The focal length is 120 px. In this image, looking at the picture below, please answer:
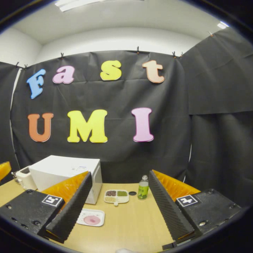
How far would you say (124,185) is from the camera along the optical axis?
0.76 m

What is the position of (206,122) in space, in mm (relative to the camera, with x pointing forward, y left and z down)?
(710, -628, -40)

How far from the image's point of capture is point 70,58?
84.1 centimetres

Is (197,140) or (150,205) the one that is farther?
(197,140)

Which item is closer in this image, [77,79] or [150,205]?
[150,205]

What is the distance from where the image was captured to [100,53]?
0.87 m

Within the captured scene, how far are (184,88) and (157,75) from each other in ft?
0.96

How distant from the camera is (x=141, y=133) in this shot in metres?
0.90

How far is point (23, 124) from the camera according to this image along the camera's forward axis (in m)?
0.78

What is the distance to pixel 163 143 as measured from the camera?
91.0 cm

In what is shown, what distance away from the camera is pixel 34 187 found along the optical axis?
450mm

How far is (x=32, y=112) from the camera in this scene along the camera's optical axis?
79.4 cm

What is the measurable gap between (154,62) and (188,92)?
450 millimetres

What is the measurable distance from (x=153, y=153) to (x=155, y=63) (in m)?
0.94

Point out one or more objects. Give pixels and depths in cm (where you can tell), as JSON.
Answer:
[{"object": "microwave oven", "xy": [67, 176]}, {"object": "white food tray", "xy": [91, 218]}, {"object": "divided tray", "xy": [116, 197], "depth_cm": 58.9}, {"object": "desk", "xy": [133, 225]}, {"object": "bottle", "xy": [142, 187], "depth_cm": 55.5}]

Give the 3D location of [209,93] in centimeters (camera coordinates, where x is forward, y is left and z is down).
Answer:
(62.6, -62.0, -28.0)

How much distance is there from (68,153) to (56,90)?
25.78 inches

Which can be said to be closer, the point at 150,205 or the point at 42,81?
the point at 150,205
